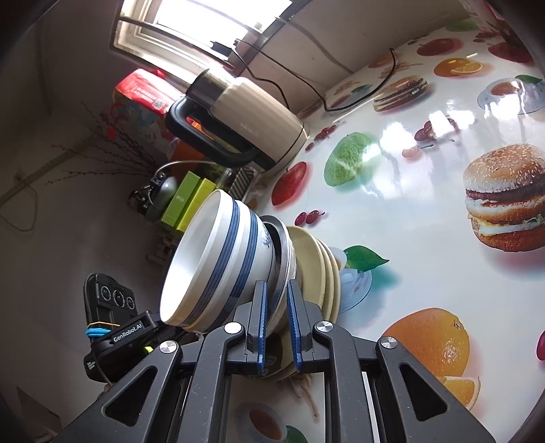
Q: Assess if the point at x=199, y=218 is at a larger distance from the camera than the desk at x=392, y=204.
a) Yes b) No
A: a)
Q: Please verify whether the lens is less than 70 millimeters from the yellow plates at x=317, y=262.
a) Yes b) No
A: b)
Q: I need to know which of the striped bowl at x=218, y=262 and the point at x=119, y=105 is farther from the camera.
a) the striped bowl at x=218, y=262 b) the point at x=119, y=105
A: b)
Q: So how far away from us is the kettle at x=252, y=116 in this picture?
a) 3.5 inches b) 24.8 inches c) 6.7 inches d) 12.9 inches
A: d)
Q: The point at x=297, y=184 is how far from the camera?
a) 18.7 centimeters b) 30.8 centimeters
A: b)
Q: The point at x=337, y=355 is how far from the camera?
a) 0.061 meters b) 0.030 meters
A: a)
